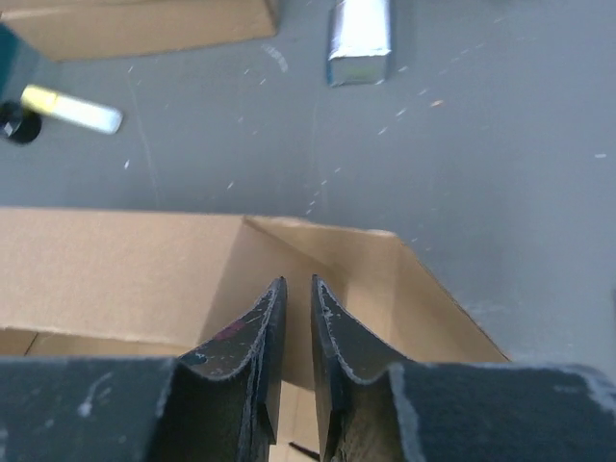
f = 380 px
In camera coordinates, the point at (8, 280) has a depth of 14.7 cm.
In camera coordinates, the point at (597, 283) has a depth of 27.3 cm.
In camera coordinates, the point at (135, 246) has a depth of 14.9 cm.
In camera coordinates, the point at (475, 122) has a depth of 31.3 cm.
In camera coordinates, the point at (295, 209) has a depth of 32.8 cm.
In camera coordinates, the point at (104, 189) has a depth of 36.8 cm.
